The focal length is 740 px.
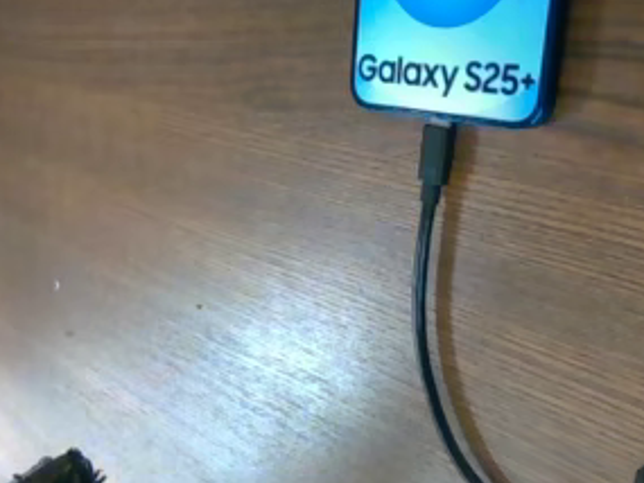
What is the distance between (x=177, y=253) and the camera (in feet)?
1.16

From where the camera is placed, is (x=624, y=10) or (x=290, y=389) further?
(x=290, y=389)

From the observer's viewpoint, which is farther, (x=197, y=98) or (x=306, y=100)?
(x=197, y=98)

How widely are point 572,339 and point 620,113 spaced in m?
0.07

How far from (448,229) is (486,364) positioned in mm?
46

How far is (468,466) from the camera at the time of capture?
246mm

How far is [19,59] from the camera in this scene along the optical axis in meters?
0.45

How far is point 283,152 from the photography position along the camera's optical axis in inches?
11.51

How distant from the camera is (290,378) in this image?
30.6 cm

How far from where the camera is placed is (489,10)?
20.4 cm

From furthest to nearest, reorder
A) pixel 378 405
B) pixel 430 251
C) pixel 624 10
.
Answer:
pixel 378 405, pixel 430 251, pixel 624 10

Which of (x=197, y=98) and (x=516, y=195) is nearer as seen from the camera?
(x=516, y=195)

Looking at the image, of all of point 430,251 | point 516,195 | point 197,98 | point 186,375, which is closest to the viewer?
point 516,195

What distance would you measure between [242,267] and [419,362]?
99mm

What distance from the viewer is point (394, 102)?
0.757ft

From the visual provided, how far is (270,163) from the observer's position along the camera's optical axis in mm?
299

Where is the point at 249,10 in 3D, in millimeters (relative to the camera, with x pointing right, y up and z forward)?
(-29, 93, 296)

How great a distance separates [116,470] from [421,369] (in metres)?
0.24

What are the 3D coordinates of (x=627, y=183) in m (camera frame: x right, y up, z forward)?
(0.084, 0.016, 0.195)

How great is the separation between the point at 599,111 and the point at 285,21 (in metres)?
0.13

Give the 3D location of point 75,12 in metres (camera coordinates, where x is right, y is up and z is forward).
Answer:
(-0.130, 0.122, 0.394)

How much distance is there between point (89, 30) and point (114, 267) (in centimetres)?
12.4

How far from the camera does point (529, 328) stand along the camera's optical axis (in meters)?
0.22
